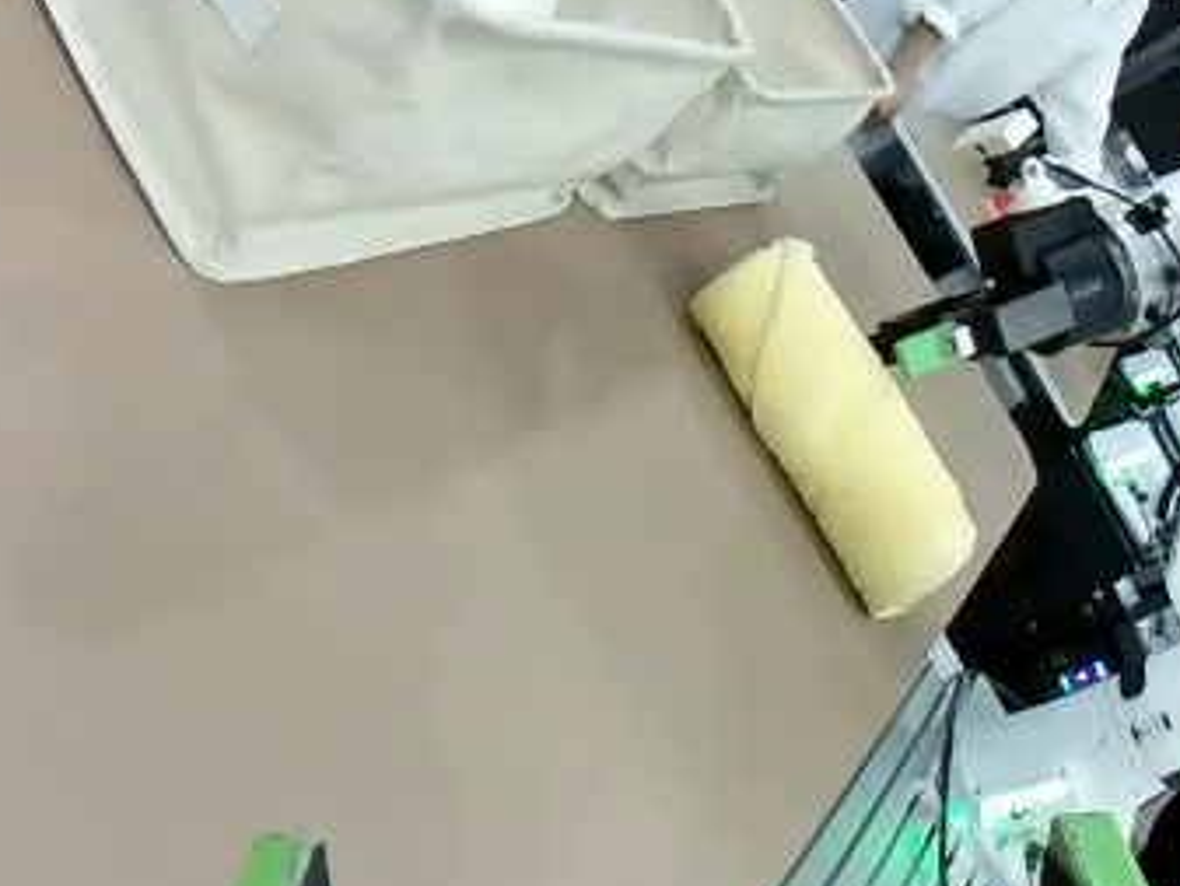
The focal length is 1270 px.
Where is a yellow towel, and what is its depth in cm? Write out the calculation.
Location: (831, 418)
Endpoints: (737, 263), (937, 583)
Size in pixels = sqrt((937 - 737)^2 + (583 - 263)^2) = 377 px
Actual size ≈ 20.8 cm
Distance = focal length * actual size / size in pixels = 1270 * 20.8 / 377 = 70.1 cm
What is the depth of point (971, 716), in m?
1.156
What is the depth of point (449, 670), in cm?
43.0
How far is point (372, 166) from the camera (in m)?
0.414
